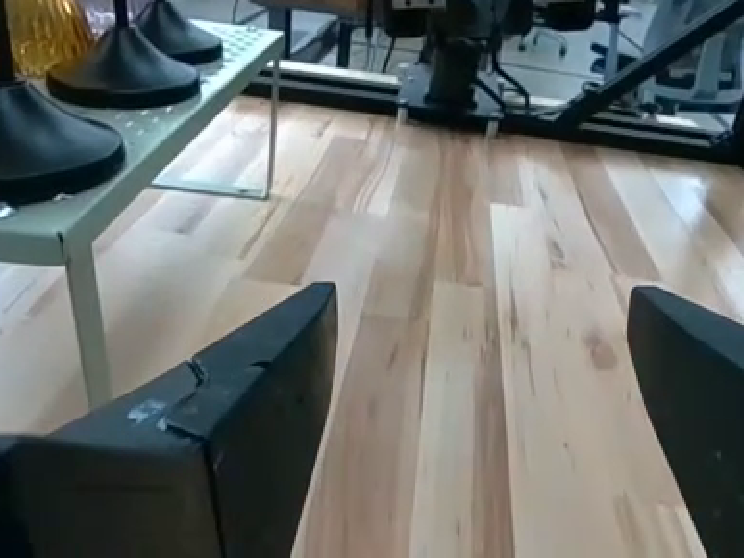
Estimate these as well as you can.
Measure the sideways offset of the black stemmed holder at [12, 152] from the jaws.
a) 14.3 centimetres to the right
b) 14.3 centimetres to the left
b
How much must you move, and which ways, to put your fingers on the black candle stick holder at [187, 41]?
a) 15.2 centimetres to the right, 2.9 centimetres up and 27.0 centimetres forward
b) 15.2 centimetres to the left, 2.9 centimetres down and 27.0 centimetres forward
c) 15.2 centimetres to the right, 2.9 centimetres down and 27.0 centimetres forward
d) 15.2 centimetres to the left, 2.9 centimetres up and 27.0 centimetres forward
d
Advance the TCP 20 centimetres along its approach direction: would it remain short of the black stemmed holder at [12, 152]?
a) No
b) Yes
a
